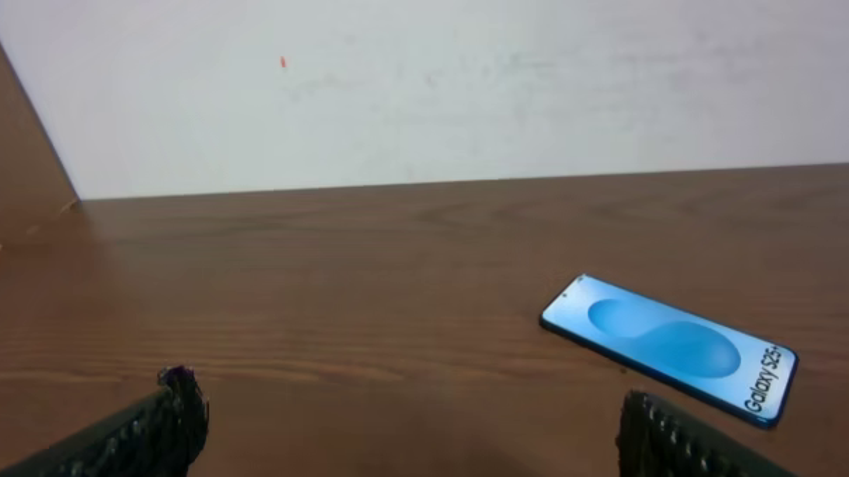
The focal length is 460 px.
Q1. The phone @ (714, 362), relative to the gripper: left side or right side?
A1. right

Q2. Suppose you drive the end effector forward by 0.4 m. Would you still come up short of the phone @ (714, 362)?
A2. no

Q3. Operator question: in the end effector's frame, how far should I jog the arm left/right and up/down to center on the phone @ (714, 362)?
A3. right 0.204 m, down 0.128 m

